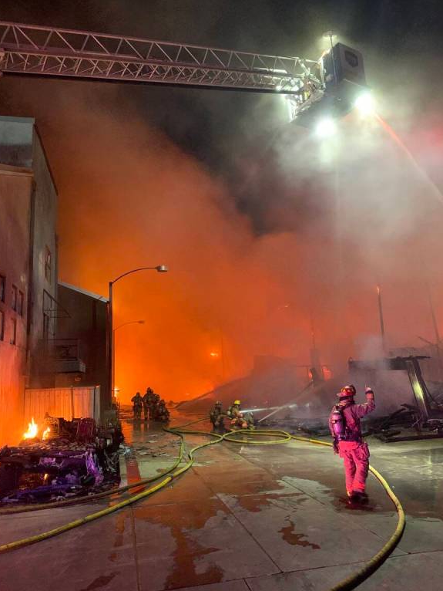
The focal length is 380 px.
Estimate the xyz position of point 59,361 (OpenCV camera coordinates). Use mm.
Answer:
(-6750, 2757, 15930)

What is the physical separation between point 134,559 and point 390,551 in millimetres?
2604

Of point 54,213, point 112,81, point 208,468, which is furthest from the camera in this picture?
point 54,213

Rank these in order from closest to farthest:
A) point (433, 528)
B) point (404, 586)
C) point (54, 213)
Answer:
point (404, 586) < point (433, 528) < point (54, 213)

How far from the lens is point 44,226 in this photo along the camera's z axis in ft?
54.5

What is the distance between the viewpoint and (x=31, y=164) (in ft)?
48.3

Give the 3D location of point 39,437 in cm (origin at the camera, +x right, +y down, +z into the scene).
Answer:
(-513, 399, 1077)

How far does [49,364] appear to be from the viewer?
15.4 meters

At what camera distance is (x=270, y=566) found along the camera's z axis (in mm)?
3666

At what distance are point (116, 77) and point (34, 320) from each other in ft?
32.7

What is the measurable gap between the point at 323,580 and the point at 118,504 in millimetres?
3437

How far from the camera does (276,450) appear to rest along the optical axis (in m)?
10.2

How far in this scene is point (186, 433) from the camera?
47.4ft

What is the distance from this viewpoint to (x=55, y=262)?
65.0 feet

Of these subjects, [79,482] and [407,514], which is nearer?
[407,514]

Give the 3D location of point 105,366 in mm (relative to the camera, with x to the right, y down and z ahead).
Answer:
(-7180, 4392, 23735)

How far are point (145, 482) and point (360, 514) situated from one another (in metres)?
3.76

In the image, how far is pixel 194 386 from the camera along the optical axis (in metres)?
53.7

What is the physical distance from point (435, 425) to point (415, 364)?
6.65ft

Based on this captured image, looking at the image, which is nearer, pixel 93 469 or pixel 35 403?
pixel 93 469

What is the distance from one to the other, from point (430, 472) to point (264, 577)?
5364mm

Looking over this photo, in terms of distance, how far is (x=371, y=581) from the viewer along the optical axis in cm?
340

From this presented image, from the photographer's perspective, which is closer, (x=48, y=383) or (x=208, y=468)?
(x=208, y=468)
